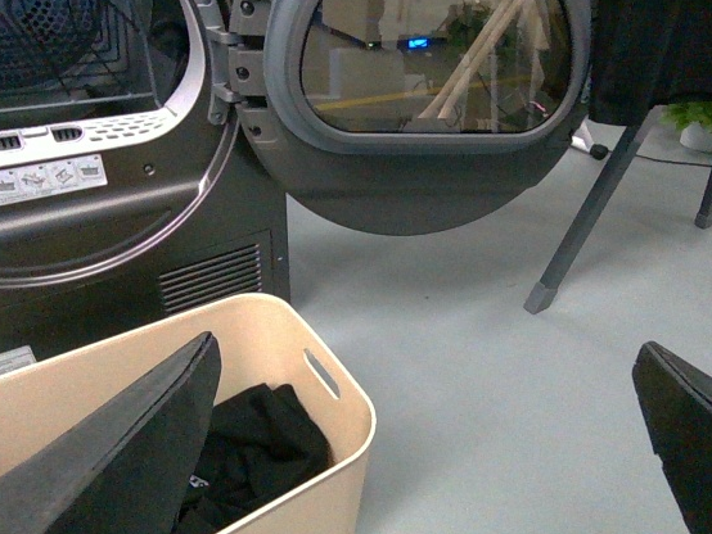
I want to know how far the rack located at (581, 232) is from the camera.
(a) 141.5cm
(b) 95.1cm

(b)

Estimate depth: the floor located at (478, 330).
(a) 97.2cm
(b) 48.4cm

(a)

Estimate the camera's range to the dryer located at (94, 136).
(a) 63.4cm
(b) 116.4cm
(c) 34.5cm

(a)

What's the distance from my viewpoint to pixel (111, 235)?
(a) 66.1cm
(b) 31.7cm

(a)

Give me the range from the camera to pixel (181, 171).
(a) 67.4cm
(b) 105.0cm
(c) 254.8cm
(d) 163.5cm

(a)

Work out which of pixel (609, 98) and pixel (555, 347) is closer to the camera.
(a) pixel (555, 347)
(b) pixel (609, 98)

(b)

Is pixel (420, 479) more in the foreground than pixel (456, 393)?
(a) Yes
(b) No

(a)

